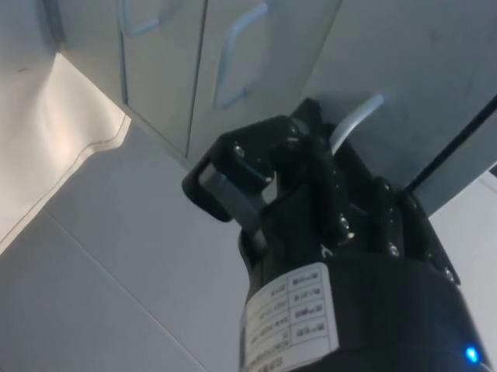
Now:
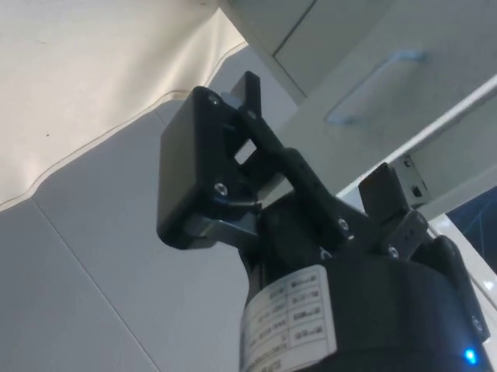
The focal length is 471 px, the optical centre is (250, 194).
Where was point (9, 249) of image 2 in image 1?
[65, 292]
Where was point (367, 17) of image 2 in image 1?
[170, 47]
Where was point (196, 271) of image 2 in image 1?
[243, 282]
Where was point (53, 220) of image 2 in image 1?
[98, 256]
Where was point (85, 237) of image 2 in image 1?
[129, 267]
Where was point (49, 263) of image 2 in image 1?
[102, 299]
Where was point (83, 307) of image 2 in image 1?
[141, 336]
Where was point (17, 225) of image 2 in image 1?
[67, 268]
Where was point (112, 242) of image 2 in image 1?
[156, 268]
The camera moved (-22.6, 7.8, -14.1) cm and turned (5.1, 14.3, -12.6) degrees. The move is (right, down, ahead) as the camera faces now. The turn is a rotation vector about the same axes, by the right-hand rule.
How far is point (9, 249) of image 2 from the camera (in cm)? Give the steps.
In image 1: (65, 292)
Lens distortion: small
Corrected for the turn = (65, 292) rotated by (-5.1, -14.3, 12.6) degrees = (-121, 290)
Parallax in x = -121 - 9 = -130 px
Pixels from centre = -121 - 250 = -371 px
Depth = (focal length * move right - pixels from centre * move ahead) / parallax = (471 * (-22.6) - (-371) * (-14.1)) / (-130) = (-10644.6 - 5231.1) / (-130) = -15875.7 / (-130) = 122.1 cm
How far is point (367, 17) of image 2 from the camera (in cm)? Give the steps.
In image 1: (170, 47)
Lens distortion: small
Corrected for the turn = (170, 47) rotated by (-5.1, -14.3, 12.6) degrees = (78, 56)
Parallax in x = 78 - 367 = -289 px
Pixels from centre = 78 - 250 = -172 px
Depth = (focal length * move right - pixels from centre * move ahead) / parallax = (471 * (-22.6) - (-172) * (-14.1)) / (-289) = (-10644.6 - 2425.2) / (-289) = -13069.8 / (-289) = 45.2 cm
